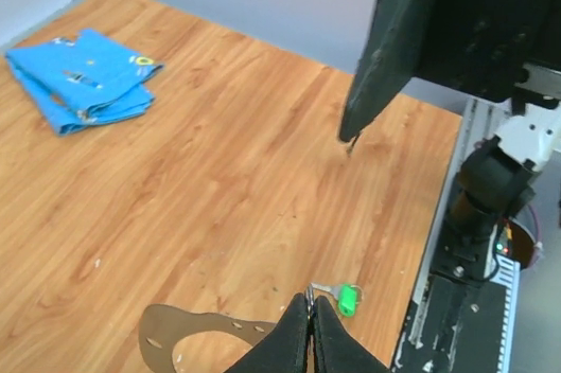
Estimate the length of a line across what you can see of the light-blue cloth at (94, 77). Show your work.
True size: about 18.8 cm
Endpoints: (29, 95), (153, 61)
Apparent size = sqrt((153 - 29)^2 + (95 - 61)^2) = 129 px
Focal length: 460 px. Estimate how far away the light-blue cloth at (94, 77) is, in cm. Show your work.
Depth = focal length * true size / apparent size = 460 * 18.8 / 129 = 67.0 cm
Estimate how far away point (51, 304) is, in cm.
48.8
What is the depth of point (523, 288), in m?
0.61
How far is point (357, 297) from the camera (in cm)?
55.7
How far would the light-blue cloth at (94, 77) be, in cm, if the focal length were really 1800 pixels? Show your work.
Depth = focal length * true size / apparent size = 1800 * 18.8 / 129 = 262.3 cm
